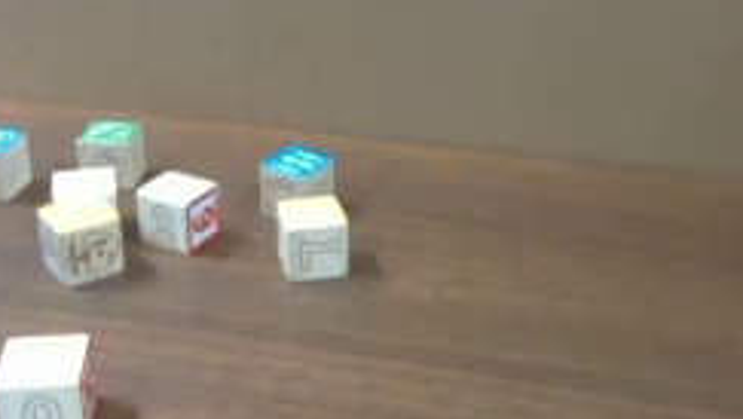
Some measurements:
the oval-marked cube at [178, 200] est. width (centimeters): 4
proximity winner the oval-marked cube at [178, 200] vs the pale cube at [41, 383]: pale cube
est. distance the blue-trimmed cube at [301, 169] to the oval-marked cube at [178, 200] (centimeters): 7
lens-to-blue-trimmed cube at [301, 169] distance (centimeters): 53
